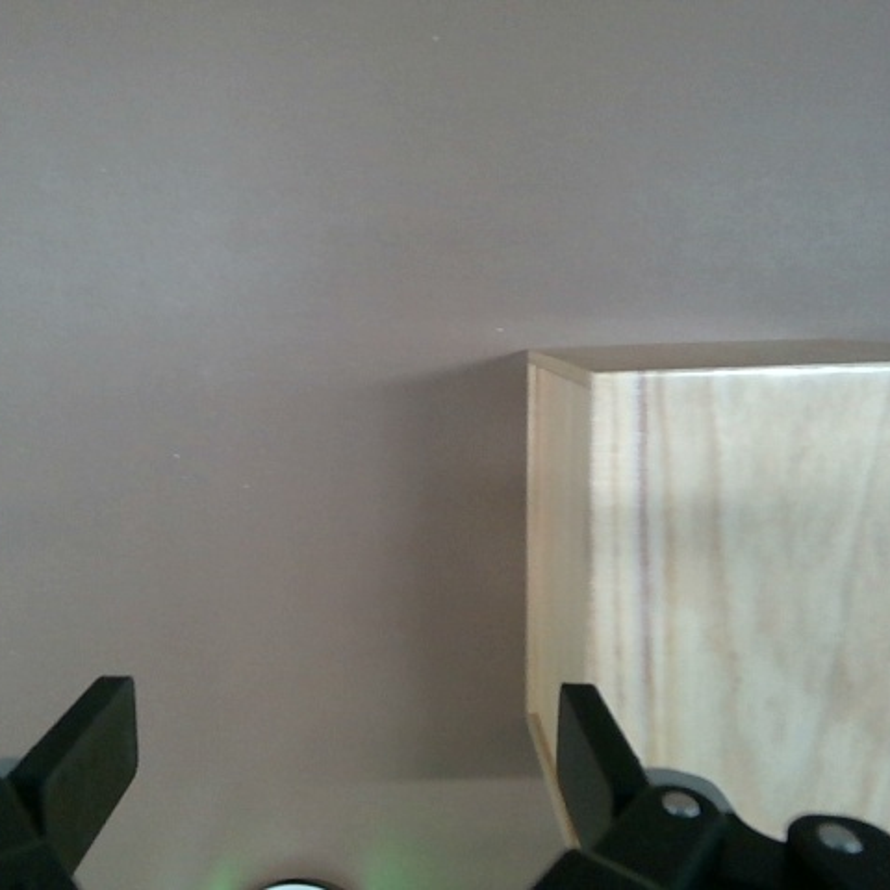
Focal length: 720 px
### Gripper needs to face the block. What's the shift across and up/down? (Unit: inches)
8.7 inches to the right, 0.2 inches up

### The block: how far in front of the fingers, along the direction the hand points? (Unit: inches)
10.1 inches

